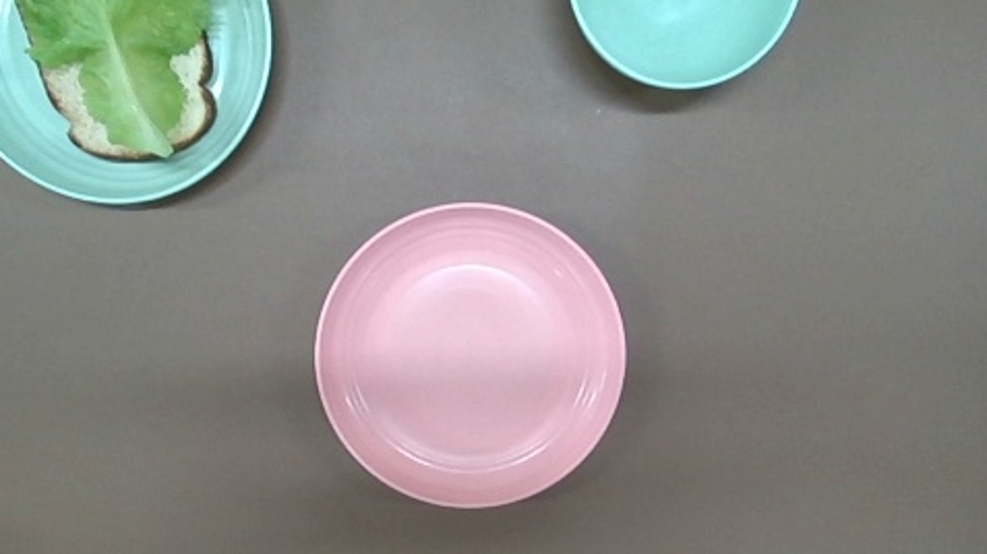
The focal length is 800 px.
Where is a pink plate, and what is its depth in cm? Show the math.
Position in the image: (468, 337)
Edge pixels: (362, 247), (579, 463)
Size in the image = sqrt((579 - 362)^2 + (463 - 247)^2) = 306 px
Physical size: about 19.6 cm
Depth = focal length * physical size / size in the image = 800 * 19.6 / 306 = 51.2 cm
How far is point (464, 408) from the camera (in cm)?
53.8
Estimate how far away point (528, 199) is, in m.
0.52
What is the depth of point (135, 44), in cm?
46.7
